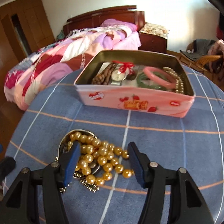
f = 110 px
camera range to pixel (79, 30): 63.0 inches
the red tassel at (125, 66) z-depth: 8.0 inches
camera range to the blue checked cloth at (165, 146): 4.9 inches
